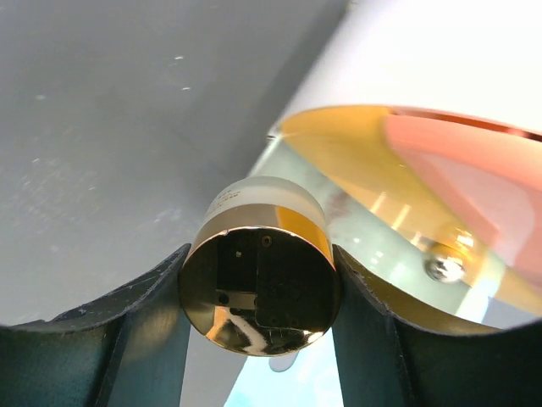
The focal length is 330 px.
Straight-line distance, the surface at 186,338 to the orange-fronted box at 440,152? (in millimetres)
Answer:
Best guess: 105 millimetres.
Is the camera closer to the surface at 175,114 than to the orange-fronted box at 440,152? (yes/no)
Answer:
No
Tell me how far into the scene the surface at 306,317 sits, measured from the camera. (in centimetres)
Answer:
The camera is 11.7 centimetres from the surface at 306,317.
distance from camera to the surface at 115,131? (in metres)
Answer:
That's 0.230 metres.
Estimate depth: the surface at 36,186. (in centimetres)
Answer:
Its depth is about 21.8 centimetres.
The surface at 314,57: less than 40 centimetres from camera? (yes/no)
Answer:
Yes
